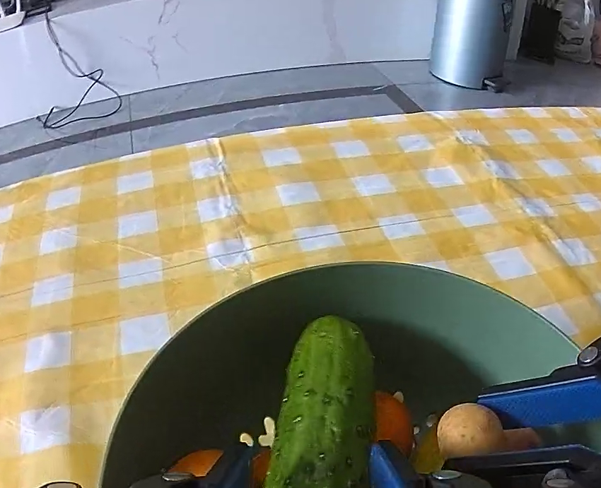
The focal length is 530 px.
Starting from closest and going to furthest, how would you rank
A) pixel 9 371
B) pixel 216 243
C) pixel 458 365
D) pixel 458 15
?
pixel 458 365, pixel 9 371, pixel 216 243, pixel 458 15

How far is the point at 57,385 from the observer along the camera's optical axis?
276 millimetres

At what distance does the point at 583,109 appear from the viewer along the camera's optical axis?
0.584m

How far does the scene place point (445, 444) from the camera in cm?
16.5

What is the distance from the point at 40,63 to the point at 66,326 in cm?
138.0

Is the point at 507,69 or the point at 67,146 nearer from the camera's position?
the point at 67,146

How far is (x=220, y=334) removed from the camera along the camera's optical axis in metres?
0.215

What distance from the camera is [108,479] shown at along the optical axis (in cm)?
15.4

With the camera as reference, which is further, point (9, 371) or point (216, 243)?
point (216, 243)

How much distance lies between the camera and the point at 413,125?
0.508 metres

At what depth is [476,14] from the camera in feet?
4.768

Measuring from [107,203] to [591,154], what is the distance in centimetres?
47.0

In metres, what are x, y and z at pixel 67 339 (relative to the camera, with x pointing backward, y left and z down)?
(-0.302, 0.145, 0.055)

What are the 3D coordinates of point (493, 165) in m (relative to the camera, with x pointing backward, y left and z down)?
(-0.455, -0.174, -0.075)

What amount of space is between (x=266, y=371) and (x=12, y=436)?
0.499ft

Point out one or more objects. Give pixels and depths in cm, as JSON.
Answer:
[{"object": "green bowl", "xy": [450, 309], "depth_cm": 23.3}, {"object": "yellow checked cloth", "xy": [96, 281], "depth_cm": 34.2}, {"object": "long cucumber", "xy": [315, 457], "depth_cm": 16.8}, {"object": "small potato", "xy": [471, 429], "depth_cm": 16.1}]

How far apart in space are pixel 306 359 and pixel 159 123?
1.310 m

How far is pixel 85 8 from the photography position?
4.497 feet
